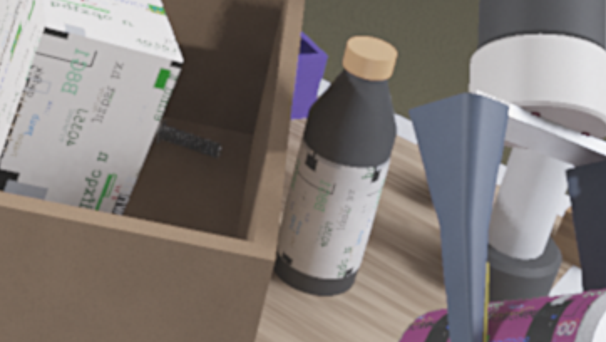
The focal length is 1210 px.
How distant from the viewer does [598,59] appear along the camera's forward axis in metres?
0.53

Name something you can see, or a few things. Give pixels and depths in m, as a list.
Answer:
- bottle (338, 175): 0.728 m
- box (61, 56): 0.520 m

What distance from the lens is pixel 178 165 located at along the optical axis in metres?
0.87

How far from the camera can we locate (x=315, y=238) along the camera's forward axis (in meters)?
0.75

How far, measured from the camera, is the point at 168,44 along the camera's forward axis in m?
0.54
